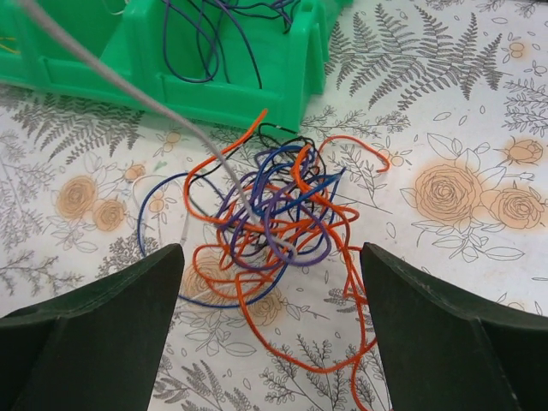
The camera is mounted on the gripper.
Align with the glossy green plastic tray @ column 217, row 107: left or right?
left
what's the forward distance to the glossy green plastic tray from the fingertips along the tool axis
(Unit: centimeters)
12.5 cm
